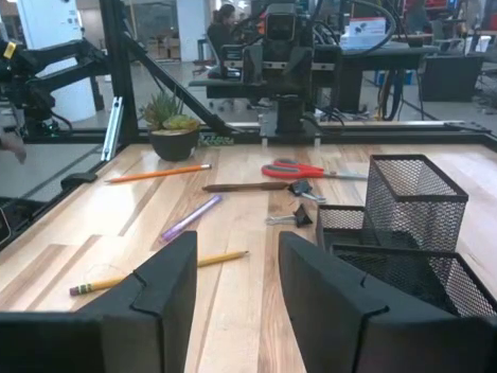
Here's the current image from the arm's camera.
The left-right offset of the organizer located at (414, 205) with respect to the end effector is sixteen centimetres to the right.
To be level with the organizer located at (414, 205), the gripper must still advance sixteen centimetres.
